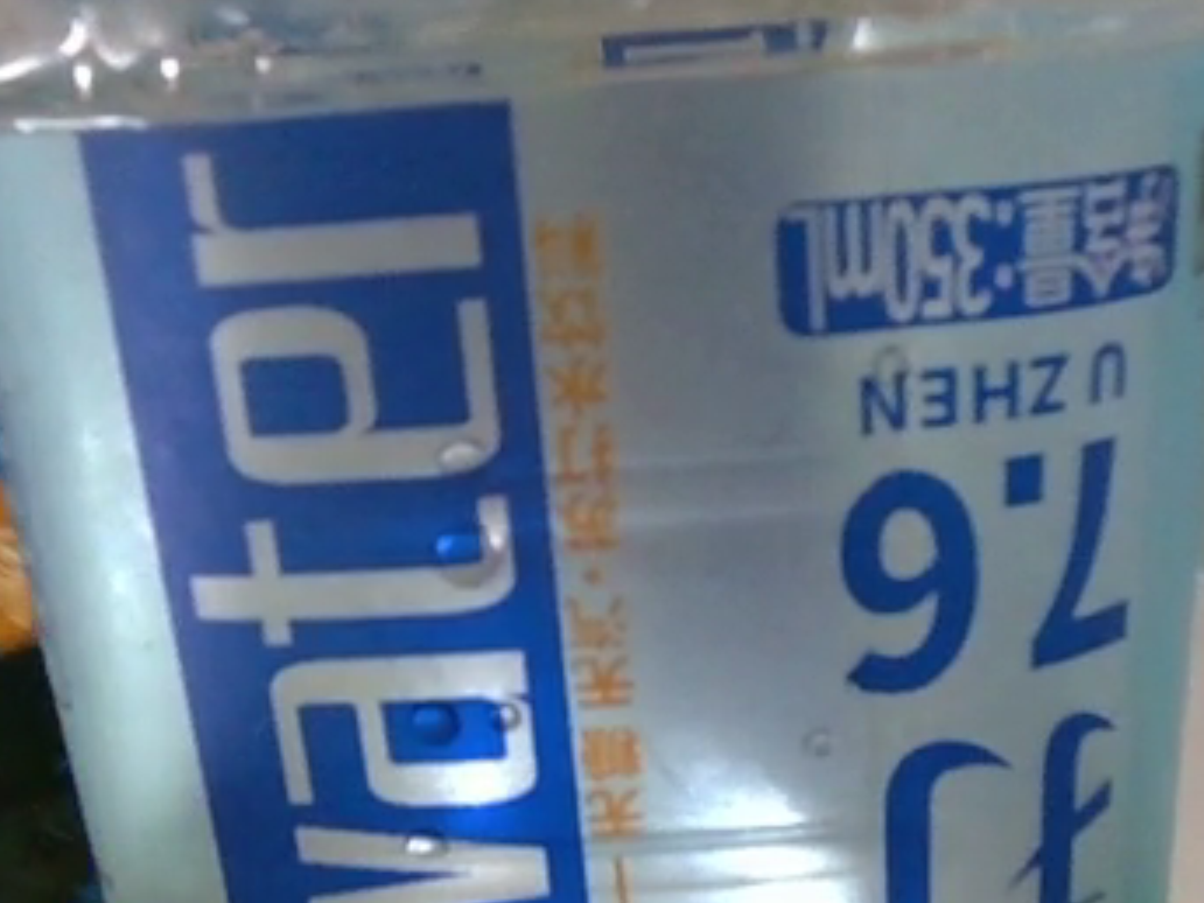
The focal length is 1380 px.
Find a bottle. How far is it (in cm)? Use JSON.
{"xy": [582, 173], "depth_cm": 5.5}
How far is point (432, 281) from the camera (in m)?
0.056
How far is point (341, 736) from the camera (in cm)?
6.1
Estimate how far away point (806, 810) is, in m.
0.061
